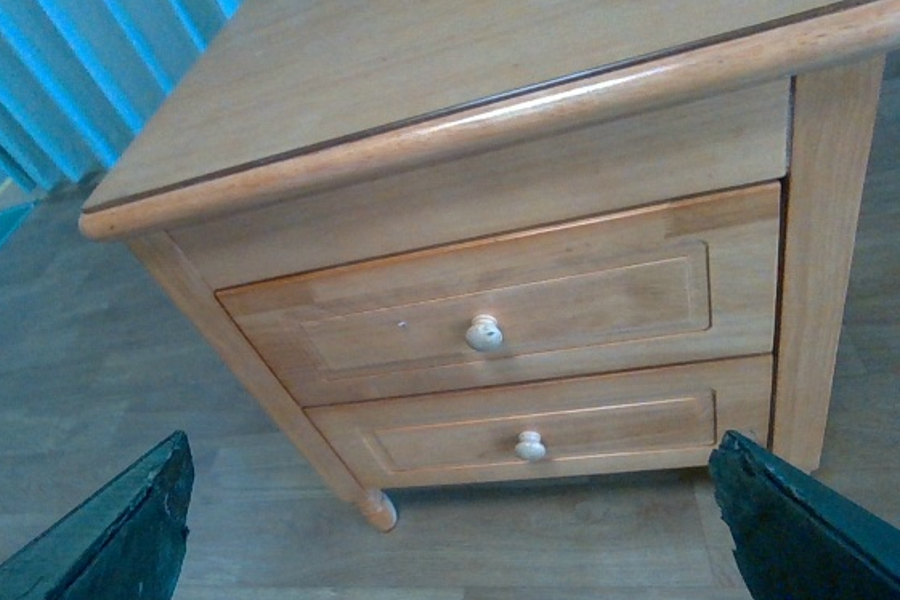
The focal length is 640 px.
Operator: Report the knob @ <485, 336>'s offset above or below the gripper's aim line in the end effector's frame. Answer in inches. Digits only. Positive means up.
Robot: -6.6
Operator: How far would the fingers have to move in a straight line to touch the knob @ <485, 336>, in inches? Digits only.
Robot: 13.4
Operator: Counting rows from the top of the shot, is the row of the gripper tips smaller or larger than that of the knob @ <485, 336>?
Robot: larger
